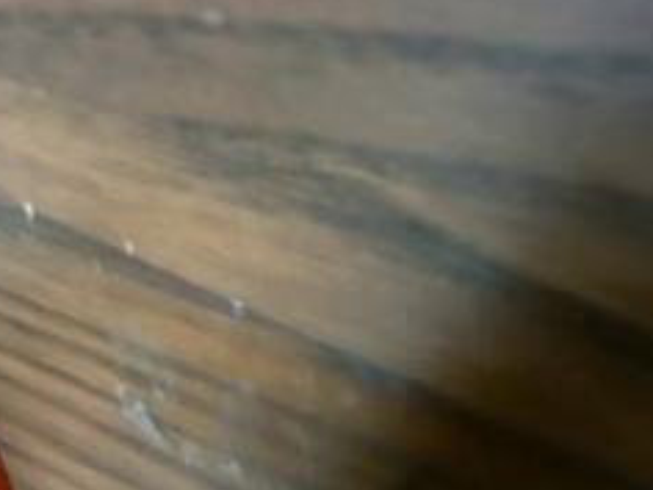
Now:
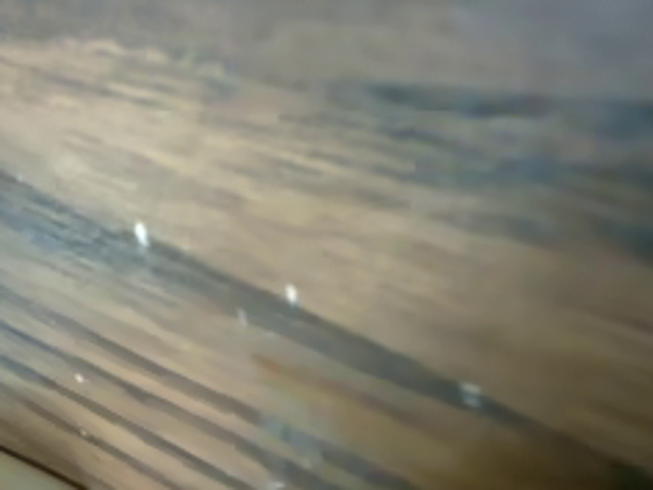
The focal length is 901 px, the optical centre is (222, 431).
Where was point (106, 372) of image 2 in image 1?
[0, 313]
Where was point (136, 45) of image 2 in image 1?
[28, 86]
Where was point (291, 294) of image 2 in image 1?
[129, 248]
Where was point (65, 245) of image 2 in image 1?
out of view
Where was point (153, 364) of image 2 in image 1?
[35, 304]
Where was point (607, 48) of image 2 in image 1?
[285, 107]
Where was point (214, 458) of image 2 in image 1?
[79, 372]
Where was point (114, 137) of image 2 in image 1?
[11, 143]
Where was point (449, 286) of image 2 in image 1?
[220, 239]
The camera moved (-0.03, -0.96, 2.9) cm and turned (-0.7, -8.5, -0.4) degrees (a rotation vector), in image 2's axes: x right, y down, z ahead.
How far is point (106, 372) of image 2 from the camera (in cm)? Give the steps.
In image 1: (0, 313)
Lens distortion: small
Corrected for the turn = (0, 313) rotated by (0.7, 8.5, 0.4) degrees = (138, 304)
Disparity in y = 304 - 372 = -68 px
Pixels from centre = 304 - 431 = -127 px
Depth = (focal length * move down - pixels from centre * move ahead) / disparity = (901 * (-0.96) - (-127) * 2.9) / (-68) = (-864.96 - (-368.3)) / (-68) = -496.66 / (-68) = 7.3 cm
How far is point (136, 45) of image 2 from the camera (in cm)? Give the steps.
In image 1: (28, 86)
Lens distortion: small
Corrected for the turn = (28, 86) rotated by (0.7, 8.5, 0.4) degrees = (166, 80)
Disparity in y = 80 - 45 = 35 px
Pixels from centre = 80 - 431 = -351 px
Depth = (focal length * move down - pixels from centre * move ahead) / disparity = (901 * (-0.96) - (-351) * 2.9) / 35 = (-864.96 - (-1017.9)) / 35 = 152.94 / 35 = 4.4 cm
